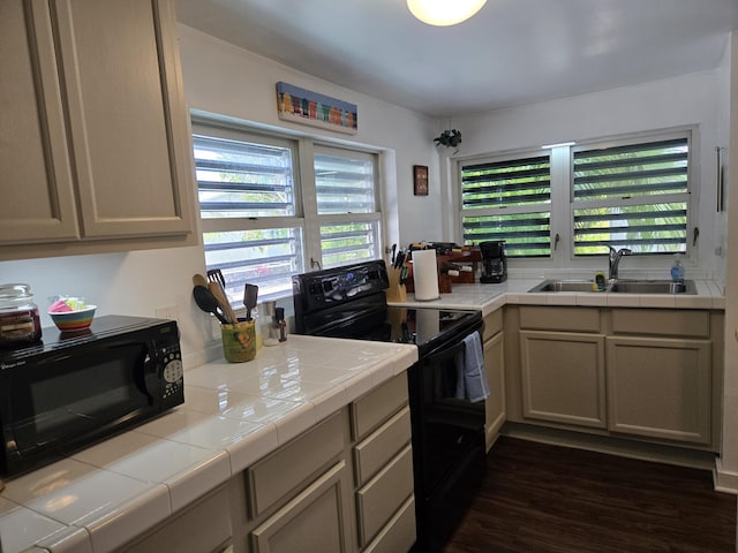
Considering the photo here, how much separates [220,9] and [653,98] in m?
2.54

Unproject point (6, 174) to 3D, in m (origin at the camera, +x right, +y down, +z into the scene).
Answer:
(-0.71, -0.20, 0.94)

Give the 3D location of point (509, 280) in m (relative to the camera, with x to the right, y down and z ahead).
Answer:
(0.97, 0.03, 3.35)

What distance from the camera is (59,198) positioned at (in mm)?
1027

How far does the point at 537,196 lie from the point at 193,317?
8.44 ft

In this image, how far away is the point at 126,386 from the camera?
113 cm

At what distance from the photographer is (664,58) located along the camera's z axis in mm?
2445

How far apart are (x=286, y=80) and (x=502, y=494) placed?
2200mm

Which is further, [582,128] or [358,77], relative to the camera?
[582,128]

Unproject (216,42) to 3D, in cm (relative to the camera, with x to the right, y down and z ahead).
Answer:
(-60, -92, 188)

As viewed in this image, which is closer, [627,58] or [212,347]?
[212,347]

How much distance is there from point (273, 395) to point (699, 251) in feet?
9.10

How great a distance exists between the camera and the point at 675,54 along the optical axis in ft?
7.87

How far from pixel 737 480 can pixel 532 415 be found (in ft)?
3.09

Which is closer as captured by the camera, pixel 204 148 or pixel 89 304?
pixel 89 304

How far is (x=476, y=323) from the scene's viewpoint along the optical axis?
2.28 metres

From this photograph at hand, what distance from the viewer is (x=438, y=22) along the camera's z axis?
5.08ft

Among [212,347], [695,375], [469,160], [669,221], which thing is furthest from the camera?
[469,160]

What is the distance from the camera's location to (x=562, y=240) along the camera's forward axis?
10.9ft

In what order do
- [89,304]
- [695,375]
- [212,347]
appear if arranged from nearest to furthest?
1. [89,304]
2. [212,347]
3. [695,375]

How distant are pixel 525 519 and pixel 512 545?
20 cm

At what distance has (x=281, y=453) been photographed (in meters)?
1.19

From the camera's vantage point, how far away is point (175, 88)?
1.30m
